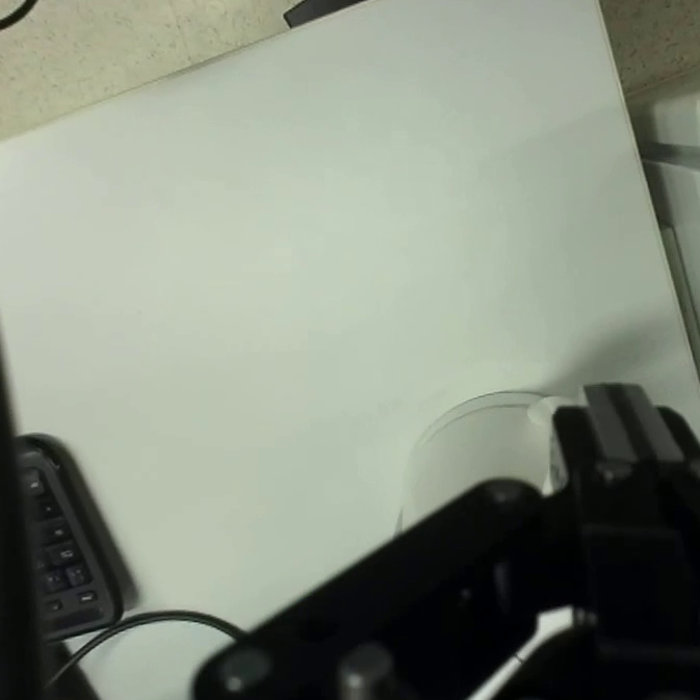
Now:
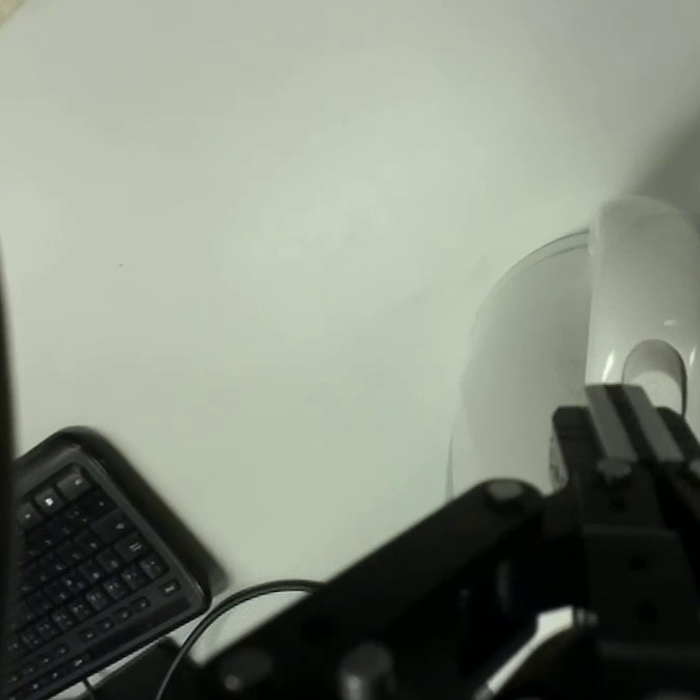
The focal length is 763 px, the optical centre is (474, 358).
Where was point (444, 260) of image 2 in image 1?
[411, 381]
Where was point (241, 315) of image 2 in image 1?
[229, 380]
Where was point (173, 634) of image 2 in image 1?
[69, 641]
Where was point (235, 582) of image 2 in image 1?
[145, 604]
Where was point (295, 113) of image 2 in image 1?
[327, 241]
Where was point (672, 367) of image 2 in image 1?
hidden
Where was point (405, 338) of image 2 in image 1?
[361, 433]
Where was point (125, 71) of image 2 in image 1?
[198, 169]
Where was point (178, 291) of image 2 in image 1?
[181, 348]
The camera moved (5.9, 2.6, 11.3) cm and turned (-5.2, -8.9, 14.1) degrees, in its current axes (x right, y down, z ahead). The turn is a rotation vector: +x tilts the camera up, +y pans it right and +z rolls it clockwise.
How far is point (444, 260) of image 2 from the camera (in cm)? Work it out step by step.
Match in image 1: (411, 381)
Lens distortion: small
Corrected for the turn = (411, 381) rotated by (5.2, 8.9, -14.1) degrees = (528, 312)
Shift in x = 528 − 444 = 84 px
Pixels from centre = 528 − 474 = 54 px
Depth = (focal length × move right − pixels from centre × move ahead) / shift = (763 × 5.9 − 54 × 11.3) / 84 = (4501.7 − 610.2) / 84 = 3891.5 / 84 = 46.3 cm
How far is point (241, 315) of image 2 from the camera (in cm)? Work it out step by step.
Match in image 1: (229, 380)
Lens distortion: small
Corrected for the turn = (229, 380) rotated by (5.2, 8.9, -14.1) degrees = (358, 354)
Shift in x = 358 − 241 = 117 px
Pixels from centre = 358 − 474 = -116 px
Depth = (focal length × move right − pixels from centre × move ahead) / shift = (763 × 5.9 − (-116) × 11.3) / 117 = (4501.7 − (-1310.8)) / 117 = 5812.5 / 117 = 49.7 cm
